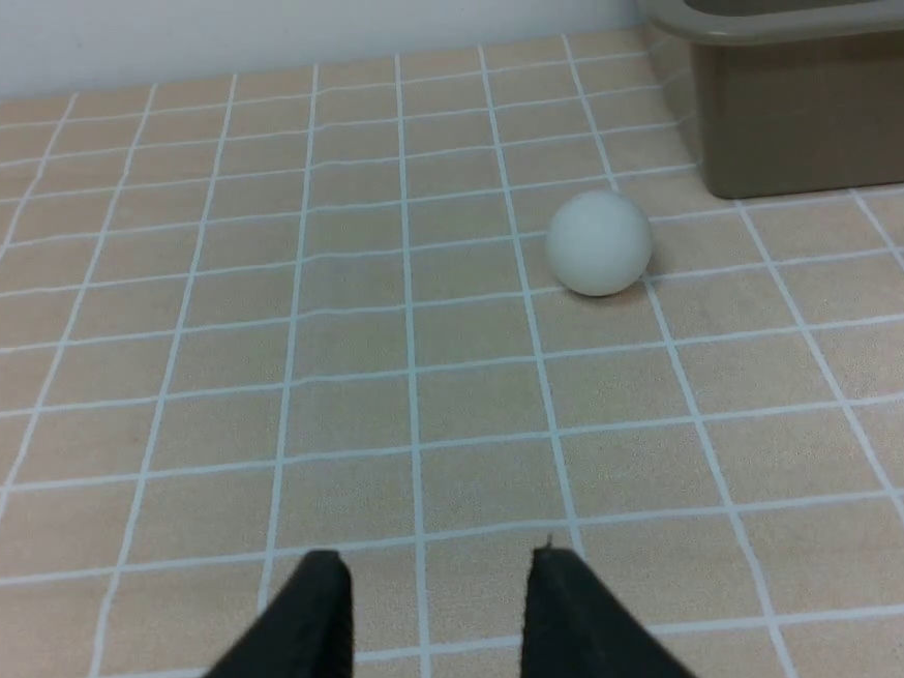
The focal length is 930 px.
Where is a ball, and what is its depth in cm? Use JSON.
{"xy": [601, 239], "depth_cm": 34.9}
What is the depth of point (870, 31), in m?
0.326
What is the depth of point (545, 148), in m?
0.458
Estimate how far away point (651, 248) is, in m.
0.358
